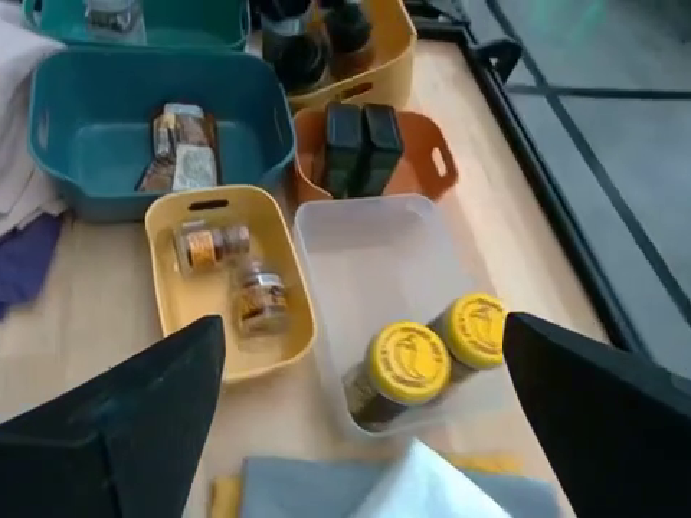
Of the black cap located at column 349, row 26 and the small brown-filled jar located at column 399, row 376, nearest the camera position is the small brown-filled jar.
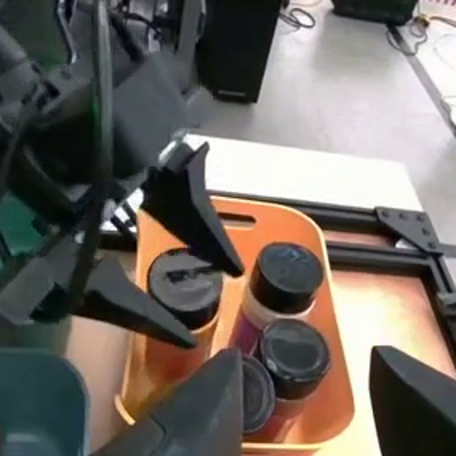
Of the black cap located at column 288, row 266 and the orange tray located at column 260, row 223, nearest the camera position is the black cap.
